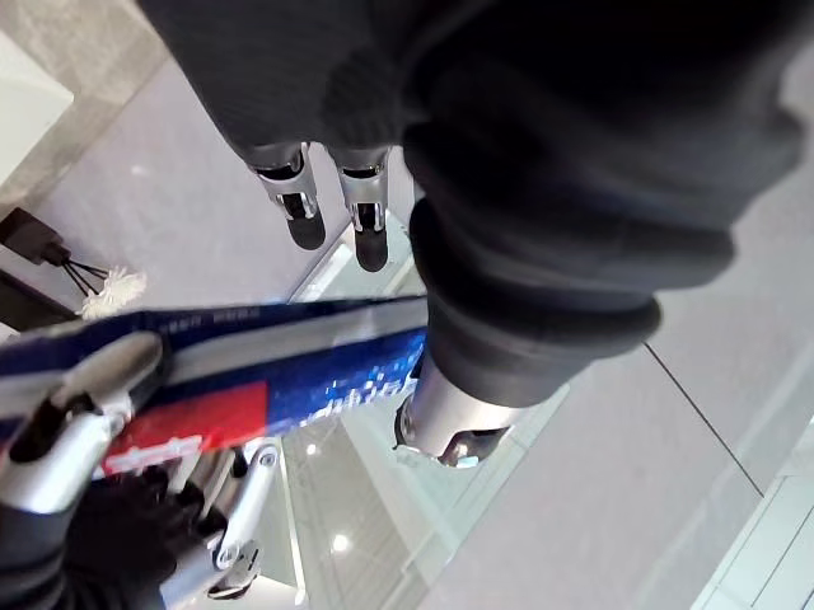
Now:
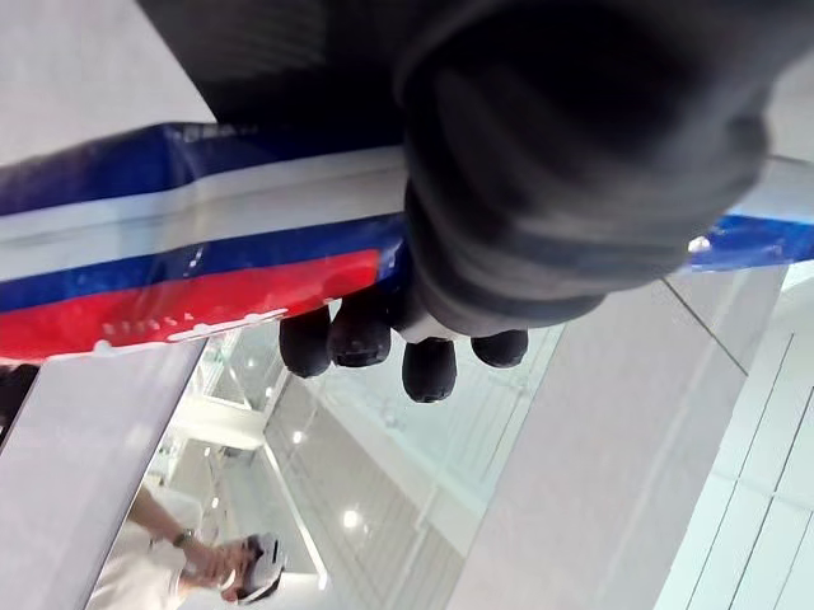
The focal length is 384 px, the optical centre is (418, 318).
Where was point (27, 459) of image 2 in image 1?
hidden
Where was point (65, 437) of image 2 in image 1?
hidden
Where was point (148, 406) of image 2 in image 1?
hidden
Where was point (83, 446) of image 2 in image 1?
hidden
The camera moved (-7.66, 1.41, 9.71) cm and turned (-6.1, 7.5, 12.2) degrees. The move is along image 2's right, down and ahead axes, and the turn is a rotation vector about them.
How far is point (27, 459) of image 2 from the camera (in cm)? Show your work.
In image 1: hidden, so can't triangulate
Depth by eye ~ 34.6 cm
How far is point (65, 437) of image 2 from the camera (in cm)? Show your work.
In image 1: hidden, so can't triangulate
Depth by eye ~ 35.9 cm
